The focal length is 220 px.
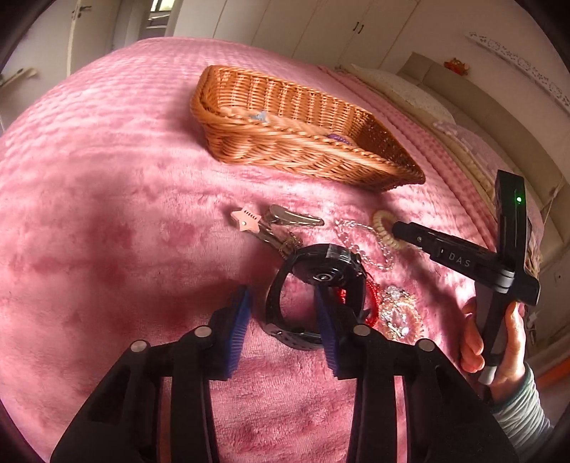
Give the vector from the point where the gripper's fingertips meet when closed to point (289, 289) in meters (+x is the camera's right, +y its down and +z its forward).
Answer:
(0.003, 0.001, 0.014)

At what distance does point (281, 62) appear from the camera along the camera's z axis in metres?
0.744

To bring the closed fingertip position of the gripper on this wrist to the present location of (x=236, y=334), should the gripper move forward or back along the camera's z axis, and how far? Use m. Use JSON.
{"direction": "back", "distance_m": 0.049}

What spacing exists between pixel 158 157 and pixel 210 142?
0.051 meters

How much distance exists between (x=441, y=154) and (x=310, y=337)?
0.926m

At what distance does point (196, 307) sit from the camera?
0.371ft

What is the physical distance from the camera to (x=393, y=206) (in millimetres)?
279

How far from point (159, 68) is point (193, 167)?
38.1 centimetres

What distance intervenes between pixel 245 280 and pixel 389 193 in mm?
261

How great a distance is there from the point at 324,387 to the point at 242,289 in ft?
0.261

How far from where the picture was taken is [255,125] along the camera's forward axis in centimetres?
14.4

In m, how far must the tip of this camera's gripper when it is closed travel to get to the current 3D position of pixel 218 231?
0.063

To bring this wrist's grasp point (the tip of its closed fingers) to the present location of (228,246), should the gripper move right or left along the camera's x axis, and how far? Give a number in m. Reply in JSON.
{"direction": "left", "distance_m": 0.038}

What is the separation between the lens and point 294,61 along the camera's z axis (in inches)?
37.55

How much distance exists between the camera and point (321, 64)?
1672mm

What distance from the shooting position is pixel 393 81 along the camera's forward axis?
97.6 centimetres

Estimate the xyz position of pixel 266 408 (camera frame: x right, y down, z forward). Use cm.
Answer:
(-1.0, 9.4, 9.2)

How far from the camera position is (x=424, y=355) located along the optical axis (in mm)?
57

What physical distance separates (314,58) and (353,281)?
230.6 cm

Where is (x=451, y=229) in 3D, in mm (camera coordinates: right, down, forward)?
(332, -13, 344)

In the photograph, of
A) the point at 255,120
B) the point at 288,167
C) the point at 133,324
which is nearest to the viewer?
the point at 133,324

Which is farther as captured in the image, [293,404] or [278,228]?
[278,228]

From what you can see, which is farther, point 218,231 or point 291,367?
point 218,231

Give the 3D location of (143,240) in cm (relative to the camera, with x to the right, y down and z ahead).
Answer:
(-9.3, 0.3, 12.2)

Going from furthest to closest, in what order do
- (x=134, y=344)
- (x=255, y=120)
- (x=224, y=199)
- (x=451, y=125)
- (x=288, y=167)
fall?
(x=451, y=125) → (x=288, y=167) → (x=224, y=199) → (x=255, y=120) → (x=134, y=344)

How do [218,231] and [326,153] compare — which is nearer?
[218,231]

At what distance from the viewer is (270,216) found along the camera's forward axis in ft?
0.574
